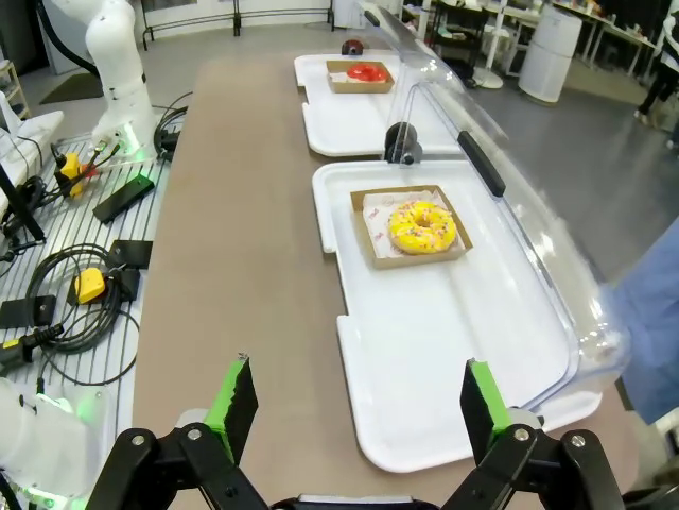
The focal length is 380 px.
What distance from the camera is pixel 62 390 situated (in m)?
0.484

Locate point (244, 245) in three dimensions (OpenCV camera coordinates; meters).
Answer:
(-0.133, -0.025, 0.521)

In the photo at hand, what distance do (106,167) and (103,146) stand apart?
2.21 inches

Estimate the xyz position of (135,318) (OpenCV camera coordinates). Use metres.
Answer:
(-0.353, 0.093, 0.594)

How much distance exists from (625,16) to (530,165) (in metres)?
3.240

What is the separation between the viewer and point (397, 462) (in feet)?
1.075

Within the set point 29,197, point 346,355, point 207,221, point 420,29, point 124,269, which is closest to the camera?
point 346,355

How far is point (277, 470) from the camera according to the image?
1.121 feet

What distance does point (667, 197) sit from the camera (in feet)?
7.487

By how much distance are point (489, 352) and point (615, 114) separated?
13.775ft

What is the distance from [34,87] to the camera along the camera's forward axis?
2.964m

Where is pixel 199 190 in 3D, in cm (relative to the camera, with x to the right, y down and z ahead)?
(-22.8, -11.9, 58.9)

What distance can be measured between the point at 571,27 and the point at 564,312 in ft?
10.640

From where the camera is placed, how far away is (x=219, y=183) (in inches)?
23.66

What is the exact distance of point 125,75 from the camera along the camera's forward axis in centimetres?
72.2

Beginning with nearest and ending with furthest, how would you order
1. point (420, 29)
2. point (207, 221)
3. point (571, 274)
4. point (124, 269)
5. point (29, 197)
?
point (571, 274), point (207, 221), point (124, 269), point (29, 197), point (420, 29)

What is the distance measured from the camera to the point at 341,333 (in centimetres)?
41.5

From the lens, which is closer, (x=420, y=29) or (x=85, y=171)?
(x=85, y=171)

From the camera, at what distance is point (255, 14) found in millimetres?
3568

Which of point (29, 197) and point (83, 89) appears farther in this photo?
point (83, 89)

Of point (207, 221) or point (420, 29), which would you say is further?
point (420, 29)

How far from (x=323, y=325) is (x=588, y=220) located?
2184 mm

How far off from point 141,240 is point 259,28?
3.863 metres
